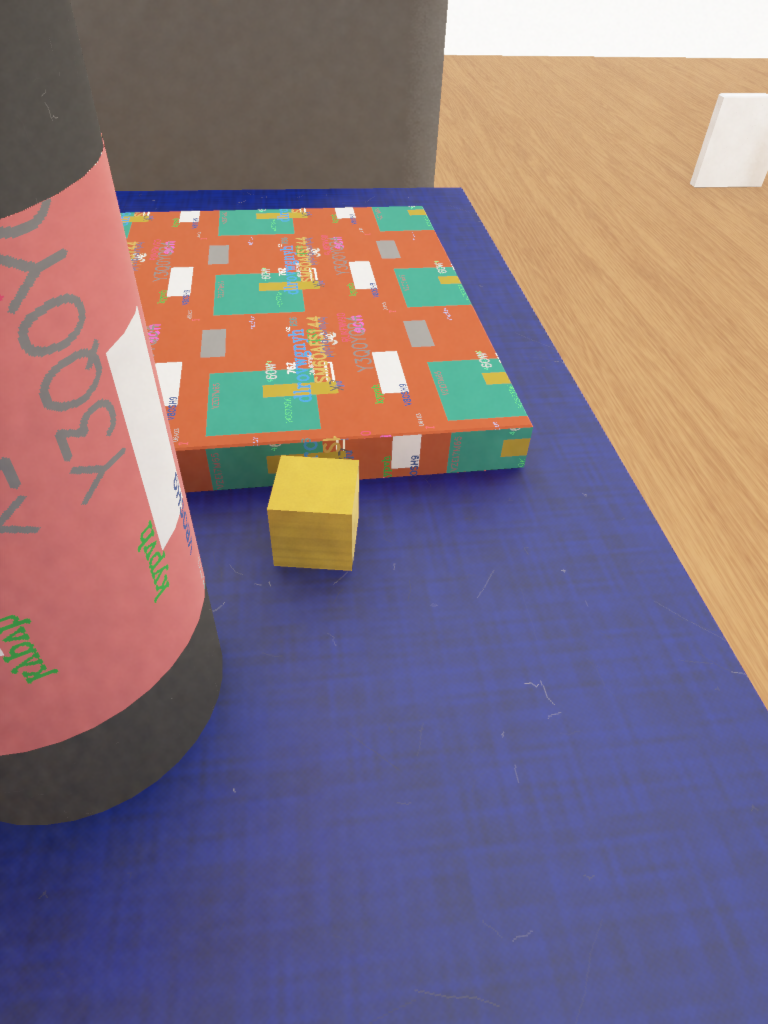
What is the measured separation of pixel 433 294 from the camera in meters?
0.37

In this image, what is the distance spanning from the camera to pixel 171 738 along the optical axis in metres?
0.19

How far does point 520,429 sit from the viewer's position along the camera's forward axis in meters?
0.28

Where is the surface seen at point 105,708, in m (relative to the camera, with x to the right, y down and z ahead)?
(-0.066, 0.047, 0.162)

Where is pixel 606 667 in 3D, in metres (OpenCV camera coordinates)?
(0.074, 0.052, 0.228)

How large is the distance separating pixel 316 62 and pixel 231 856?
0.67 meters

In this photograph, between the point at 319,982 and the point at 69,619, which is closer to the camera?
the point at 69,619

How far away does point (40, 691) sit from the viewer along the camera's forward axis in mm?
147

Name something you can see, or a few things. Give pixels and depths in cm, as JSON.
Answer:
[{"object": "box", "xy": [318, 345], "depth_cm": 32.4}]

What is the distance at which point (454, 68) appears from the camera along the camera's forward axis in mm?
3799

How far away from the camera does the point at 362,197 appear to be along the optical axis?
1.740ft

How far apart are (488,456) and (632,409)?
129.9 cm

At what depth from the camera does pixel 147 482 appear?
0.14 m

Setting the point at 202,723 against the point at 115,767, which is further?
the point at 202,723

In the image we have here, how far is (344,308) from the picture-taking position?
13.84 inches

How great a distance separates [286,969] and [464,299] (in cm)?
30.7

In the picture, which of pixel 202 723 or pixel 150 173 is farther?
pixel 150 173

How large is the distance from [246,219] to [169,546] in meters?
0.34
